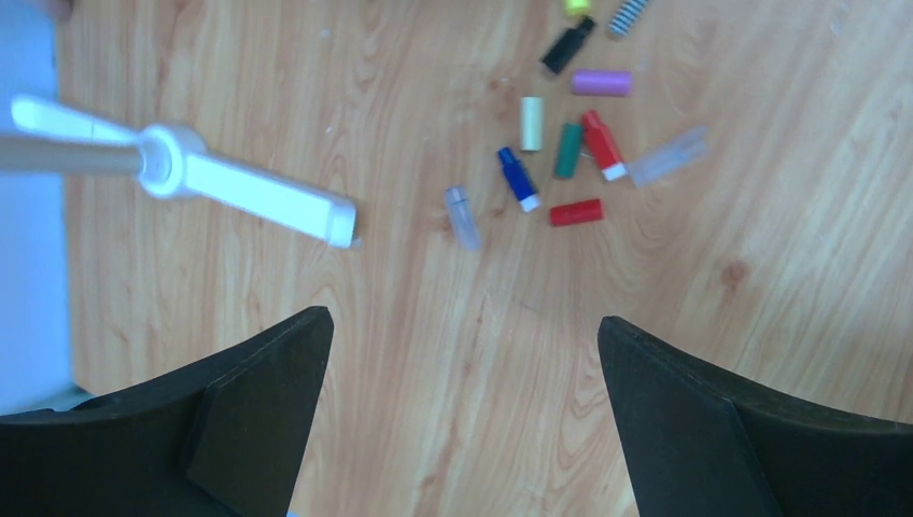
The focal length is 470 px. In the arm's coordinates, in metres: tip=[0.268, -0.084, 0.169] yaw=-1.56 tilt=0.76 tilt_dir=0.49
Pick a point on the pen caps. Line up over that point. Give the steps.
Pen caps: pixel (561, 163)
Going straight down, the gripper lands at: (566, 246)
Gap right in the image ≈ -0.003 m
Gap up in the image ≈ 0.051 m
Image right, in the arm's axes = (cos(yaw), sin(yaw)) = (cos(-1.56), sin(-1.56)) = (0.011, -1.000)
Image up, in the arm's axes = (-sin(yaw), cos(yaw)) = (1.000, 0.011)
Move = gap right * image right + gap up * image up = -0.003 * (0.011, -1.000) + 0.051 * (1.000, 0.011) = (0.051, 0.004) m
Goal = tip + move = (0.268, -0.084) + (0.051, 0.004) = (0.319, -0.080) m
Distance to move = sqrt(0.051^2 + 0.004^2) = 0.051 m
Lined up to begin with (within 0.02 m)? 0.051 >= 0.02, so no
